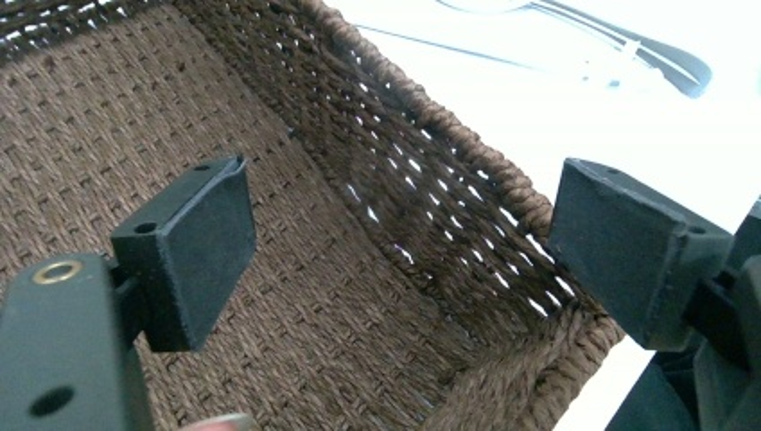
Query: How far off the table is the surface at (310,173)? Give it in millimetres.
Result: Relative to the table, the height of the surface at (310,173) is 0 mm.
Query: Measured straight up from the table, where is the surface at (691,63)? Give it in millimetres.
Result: The surface at (691,63) is 16 mm above the table.
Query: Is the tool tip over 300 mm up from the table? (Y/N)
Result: N
